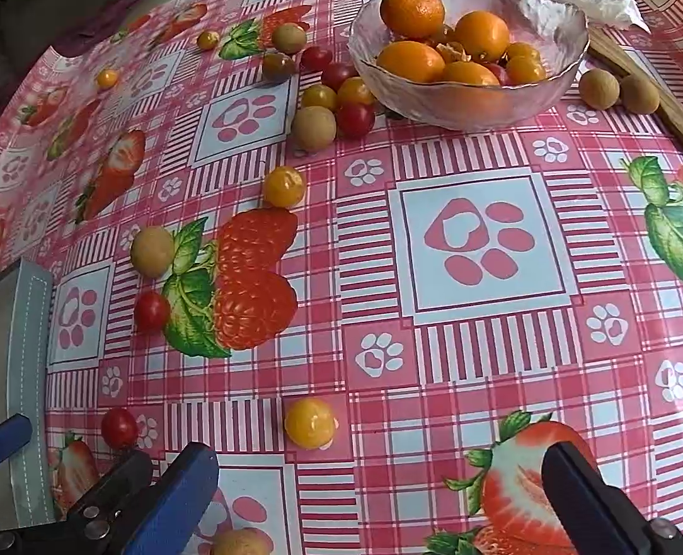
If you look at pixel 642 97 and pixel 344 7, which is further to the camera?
pixel 344 7

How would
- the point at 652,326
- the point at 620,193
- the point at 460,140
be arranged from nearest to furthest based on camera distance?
the point at 652,326
the point at 620,193
the point at 460,140

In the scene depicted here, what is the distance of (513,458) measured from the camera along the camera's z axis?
4.88 inches

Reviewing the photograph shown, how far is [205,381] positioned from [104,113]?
0.34 m

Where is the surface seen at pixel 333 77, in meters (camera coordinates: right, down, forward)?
(-0.007, -0.120, 0.209)

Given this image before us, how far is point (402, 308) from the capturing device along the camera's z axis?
0.16m

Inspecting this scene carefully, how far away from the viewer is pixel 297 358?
0.16 metres

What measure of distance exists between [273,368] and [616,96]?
0.23 metres

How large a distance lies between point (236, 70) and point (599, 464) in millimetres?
342

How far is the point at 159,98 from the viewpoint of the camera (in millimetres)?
294

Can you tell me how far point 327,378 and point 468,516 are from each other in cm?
8.0

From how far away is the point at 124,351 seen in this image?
196mm

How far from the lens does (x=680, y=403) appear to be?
110 millimetres

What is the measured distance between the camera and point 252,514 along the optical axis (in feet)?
0.47

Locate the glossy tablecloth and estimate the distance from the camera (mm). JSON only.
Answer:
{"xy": [483, 347], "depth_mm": 145}

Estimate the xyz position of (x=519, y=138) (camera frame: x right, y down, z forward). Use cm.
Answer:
(9.0, -7.6, 17.9)

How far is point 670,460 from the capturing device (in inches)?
4.02

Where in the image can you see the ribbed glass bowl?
(467,104)

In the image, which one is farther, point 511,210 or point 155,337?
point 155,337
